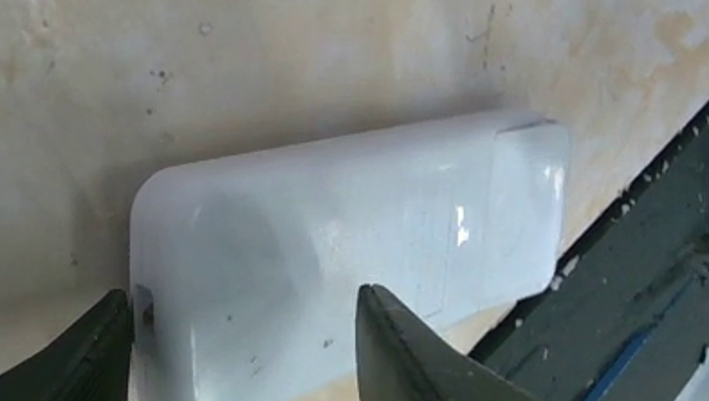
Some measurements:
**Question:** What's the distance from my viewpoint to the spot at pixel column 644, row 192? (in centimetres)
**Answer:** 31 cm

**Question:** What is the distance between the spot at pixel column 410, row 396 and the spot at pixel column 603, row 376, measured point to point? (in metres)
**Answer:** 0.23 m

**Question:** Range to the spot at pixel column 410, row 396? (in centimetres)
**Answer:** 10 cm

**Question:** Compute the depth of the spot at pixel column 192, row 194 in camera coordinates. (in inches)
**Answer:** 5 in

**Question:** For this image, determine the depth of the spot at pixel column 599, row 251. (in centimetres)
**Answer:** 29 cm

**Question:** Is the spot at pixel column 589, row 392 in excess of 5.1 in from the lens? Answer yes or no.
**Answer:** yes

